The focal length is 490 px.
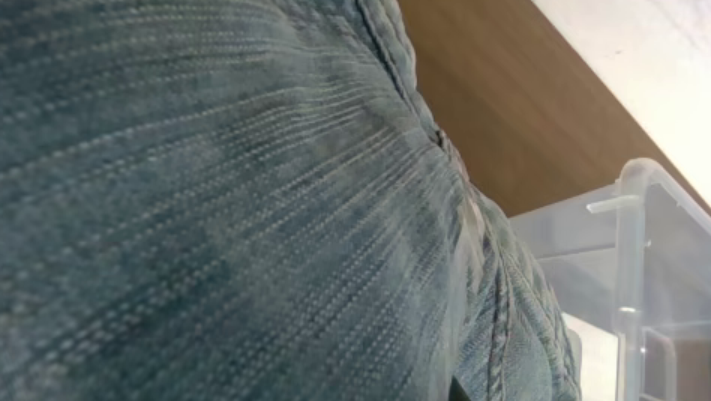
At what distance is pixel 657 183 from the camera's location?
0.797 feet

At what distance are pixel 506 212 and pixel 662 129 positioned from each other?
0.320 meters

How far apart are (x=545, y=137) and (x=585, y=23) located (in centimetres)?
13.4

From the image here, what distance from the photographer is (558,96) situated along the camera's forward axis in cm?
47.7

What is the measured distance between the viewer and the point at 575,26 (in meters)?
0.487

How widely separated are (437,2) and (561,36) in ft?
0.618

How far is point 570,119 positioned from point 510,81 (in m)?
0.096

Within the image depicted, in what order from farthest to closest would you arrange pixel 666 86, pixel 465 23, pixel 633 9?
1. pixel 666 86
2. pixel 633 9
3. pixel 465 23

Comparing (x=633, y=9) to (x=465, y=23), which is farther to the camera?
(x=633, y=9)

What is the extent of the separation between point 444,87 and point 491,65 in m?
0.071

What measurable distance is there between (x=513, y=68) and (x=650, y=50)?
0.165 meters

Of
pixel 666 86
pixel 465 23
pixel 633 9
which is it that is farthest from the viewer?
pixel 666 86

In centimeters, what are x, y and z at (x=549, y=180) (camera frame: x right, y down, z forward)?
(17.9, -1.8, 43.8)

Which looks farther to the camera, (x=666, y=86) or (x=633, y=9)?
(x=666, y=86)

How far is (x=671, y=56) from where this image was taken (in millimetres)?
477

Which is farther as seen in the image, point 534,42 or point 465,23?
point 534,42

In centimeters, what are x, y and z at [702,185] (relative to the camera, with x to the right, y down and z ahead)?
(47.3, -2.1, 62.8)

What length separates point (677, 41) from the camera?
0.462 m

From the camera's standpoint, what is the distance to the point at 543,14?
487mm

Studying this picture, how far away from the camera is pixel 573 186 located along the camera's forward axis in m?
0.462

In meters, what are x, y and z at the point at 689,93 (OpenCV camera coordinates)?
(0.364, -0.116, 0.509)

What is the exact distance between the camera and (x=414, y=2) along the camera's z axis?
37.5cm

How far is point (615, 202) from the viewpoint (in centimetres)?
23.4
